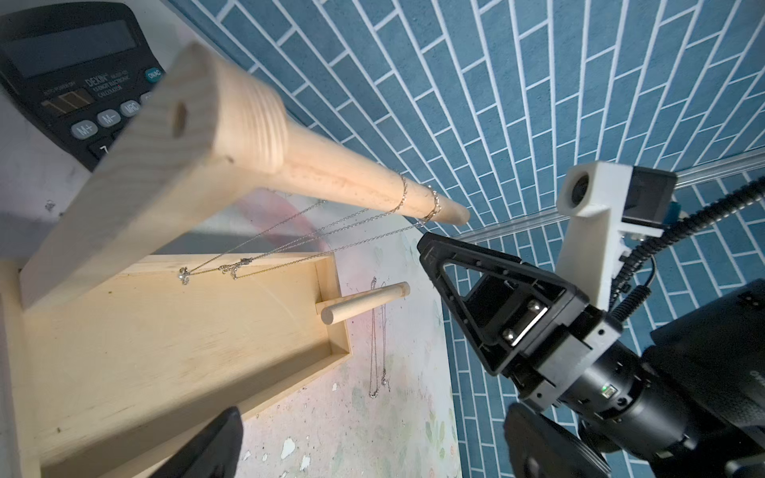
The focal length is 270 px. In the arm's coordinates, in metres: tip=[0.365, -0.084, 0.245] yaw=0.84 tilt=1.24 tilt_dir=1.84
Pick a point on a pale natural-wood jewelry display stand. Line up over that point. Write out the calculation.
Pale natural-wood jewelry display stand: pixel (131, 354)
Where the gripper would land: (126, 402)
Error right in the picture ≈ -0.007 m
Error up in the picture ≈ 0.033 m
Picture right, in the arm's axes = (cos(yaw), sin(yaw)) = (cos(0.84), sin(0.84)) = (0.667, 0.745)
Picture up, in the arm's axes = (-sin(yaw), cos(yaw)) = (-0.745, 0.667)
Move = error right × picture right + error up × picture up = -0.007 × (0.667, 0.745) + 0.033 × (-0.745, 0.667) = (-0.029, 0.017) m
Target = tip + move = (0.365, -0.084) + (-0.029, 0.017) = (0.336, -0.067) m
Length of the move = √((-0.029)² + 0.017²) = 0.034 m
Lined up already (within 0.02 m)? 0.034 ≥ 0.02, so no
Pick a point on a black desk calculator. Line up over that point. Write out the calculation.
Black desk calculator: pixel (81, 70)
Where the gripper would land: (126, 402)
Error right in the picture ≈ -0.106 m
Error up in the picture ≈ 0.219 m
Picture right, in the arm's axes = (cos(yaw), sin(yaw)) = (cos(0.84), sin(0.84)) = (0.667, 0.745)
Picture up, in the arm's axes = (-sin(yaw), cos(yaw)) = (-0.745, 0.667)
Move = error right × picture right + error up × picture up = -0.106 × (0.667, 0.745) + 0.219 × (-0.745, 0.667) = (-0.234, 0.067) m
Target = tip + move = (0.365, -0.084) + (-0.234, 0.067) = (0.131, -0.017) m
Length of the move = √((-0.234)² + 0.067²) = 0.243 m
Lined up already (within 0.02 m)? 0.243 ≥ 0.02, so no
